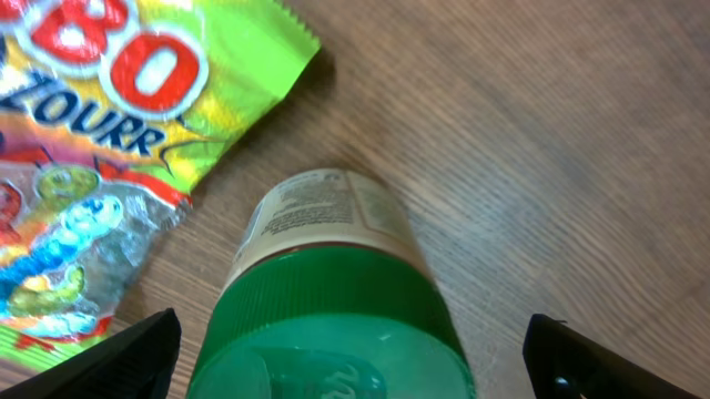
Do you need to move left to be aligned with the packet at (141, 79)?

yes

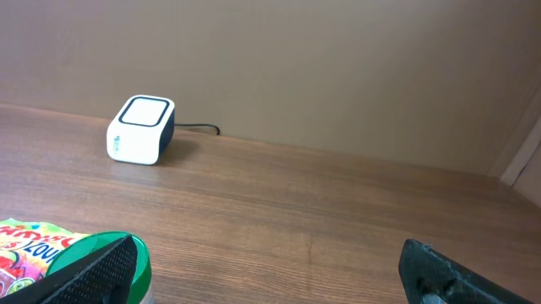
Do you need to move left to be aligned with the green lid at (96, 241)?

yes

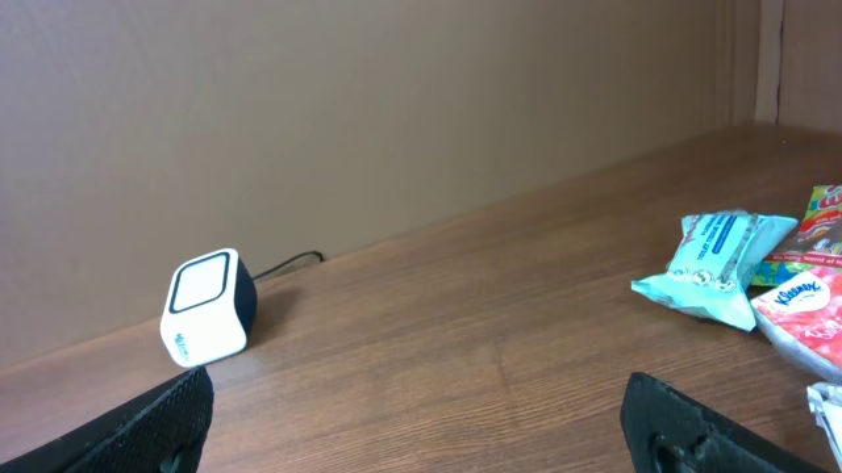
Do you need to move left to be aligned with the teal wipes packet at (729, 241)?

no

